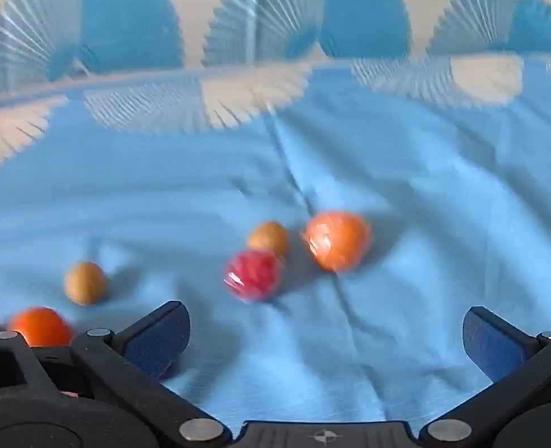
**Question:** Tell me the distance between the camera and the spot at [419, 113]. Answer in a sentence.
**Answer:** That's 15.1in.

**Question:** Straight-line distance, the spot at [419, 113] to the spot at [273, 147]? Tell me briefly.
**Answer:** Roughly 6.0in in a straight line.

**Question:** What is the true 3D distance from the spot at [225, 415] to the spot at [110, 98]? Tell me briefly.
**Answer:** Around 14.7in, point to point.

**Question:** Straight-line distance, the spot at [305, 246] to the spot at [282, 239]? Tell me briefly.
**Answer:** Best guess: 0.7in.

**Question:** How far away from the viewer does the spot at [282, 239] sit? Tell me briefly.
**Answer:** 9.8in or so.

